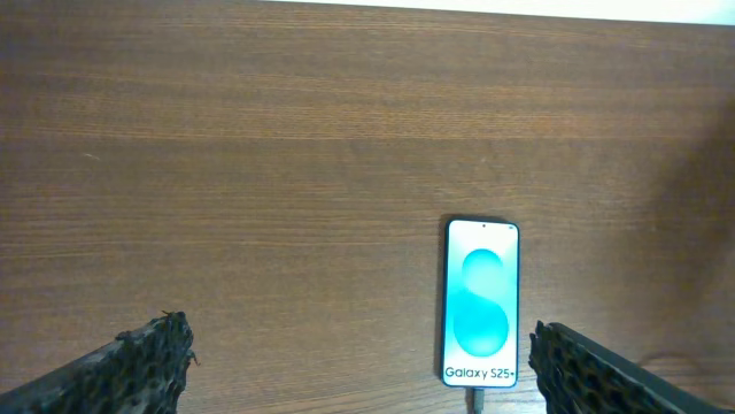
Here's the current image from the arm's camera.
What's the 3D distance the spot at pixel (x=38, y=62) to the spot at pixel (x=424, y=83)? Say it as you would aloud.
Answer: three hundred seventy-two millimetres
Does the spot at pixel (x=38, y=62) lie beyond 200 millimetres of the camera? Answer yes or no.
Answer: yes
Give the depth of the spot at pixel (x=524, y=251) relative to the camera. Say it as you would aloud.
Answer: three hundred eighty-six millimetres
